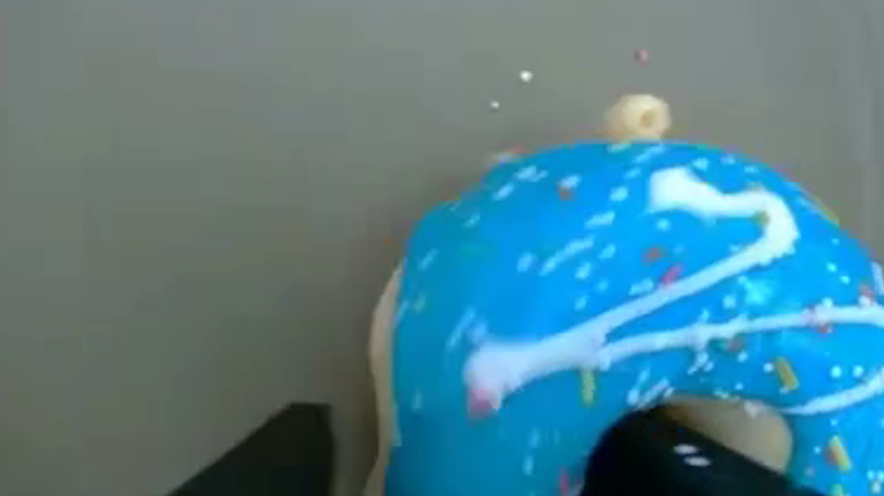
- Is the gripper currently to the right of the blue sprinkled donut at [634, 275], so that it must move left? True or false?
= false
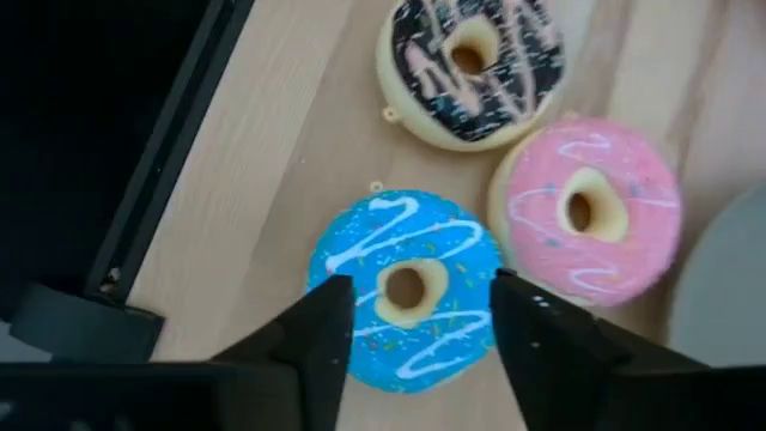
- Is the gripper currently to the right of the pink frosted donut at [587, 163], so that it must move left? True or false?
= false
